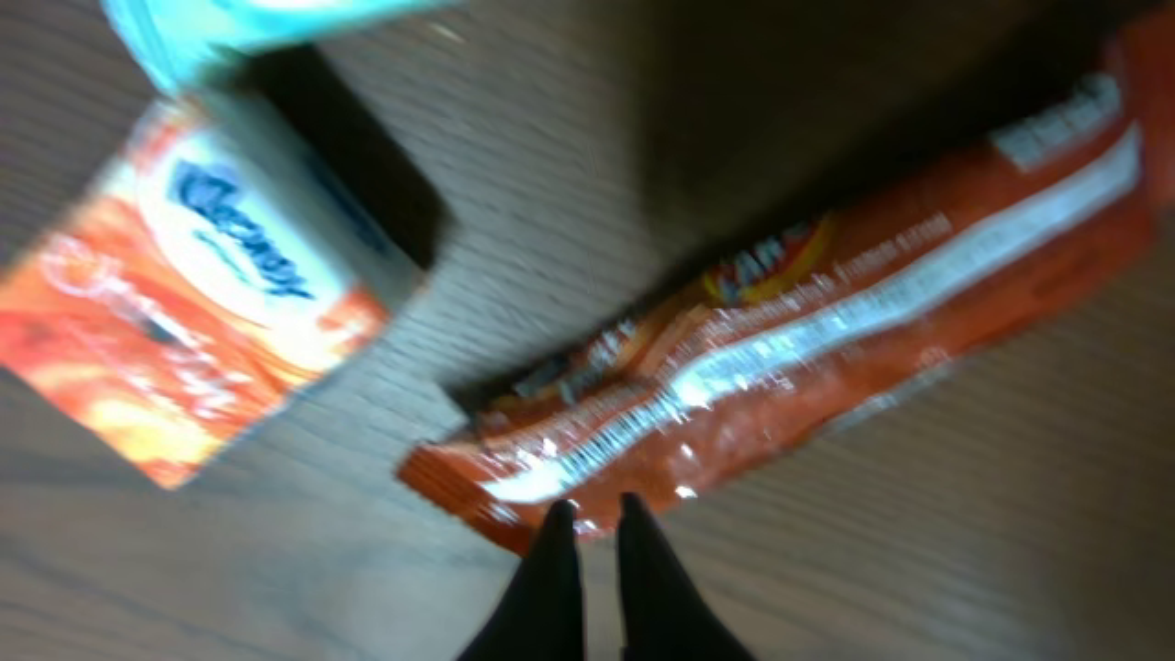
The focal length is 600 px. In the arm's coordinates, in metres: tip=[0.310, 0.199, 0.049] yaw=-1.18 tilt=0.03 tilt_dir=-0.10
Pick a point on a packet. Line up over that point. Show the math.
Packet: at (891, 285)
Going straight down, the gripper lands at: (580, 405)
Gap right in the image ≈ 0.062 m
Gap up in the image ≈ 0.032 m
Image right, in the arm's axes = (cos(yaw), sin(yaw)) = (cos(-1.18), sin(-1.18)) = (0.381, -0.925)
Image up, in the arm's axes = (-sin(yaw), cos(yaw)) = (0.925, 0.381)
Move = gap right * image right + gap up * image up = 0.062 * (0.381, -0.925) + 0.032 * (0.925, 0.381) = (0.053, -0.045) m
New position = tip + move = (0.310, 0.199) + (0.053, -0.045) = (0.363, 0.154) m
Distance to move = sqrt(0.053^2 + (-0.045)^2) = 0.070 m
Lined up already (within 0.02 m)? 0.070 >= 0.02, so no
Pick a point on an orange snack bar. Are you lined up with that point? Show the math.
Orange snack bar: at (190, 302)
Going straight down, the gripper lands at: (580, 405)
Gap right in the image ≈ -0.072 m
Gap up in the image ≈ 0.030 m
Image right, in the arm's axes = (cos(yaw), sin(yaw)) = (cos(-1.18), sin(-1.18)) = (0.381, -0.925)
Image up, in the arm's axes = (-sin(yaw), cos(yaw)) = (0.925, 0.381)
Move = gap right * image right + gap up * image up = -0.072 * (0.381, -0.925) + 0.030 * (0.925, 0.381) = (0.000, 0.078) m
New position = tip + move = (0.310, 0.199) + (0.000, 0.078) = (0.310, 0.277) m
Distance to move = sqrt(0.000^2 + 0.078^2) = 0.078 m
Lined up (within 0.02 m)? 0.078 >= 0.02, so no
